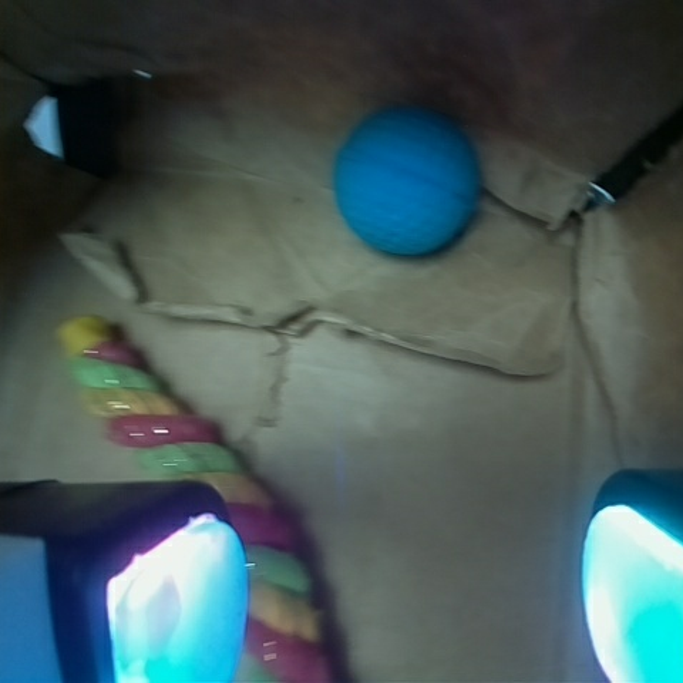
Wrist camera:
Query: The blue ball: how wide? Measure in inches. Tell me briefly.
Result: Approximately 1.6 inches.
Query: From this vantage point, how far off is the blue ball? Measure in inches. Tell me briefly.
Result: 4.7 inches, roughly.
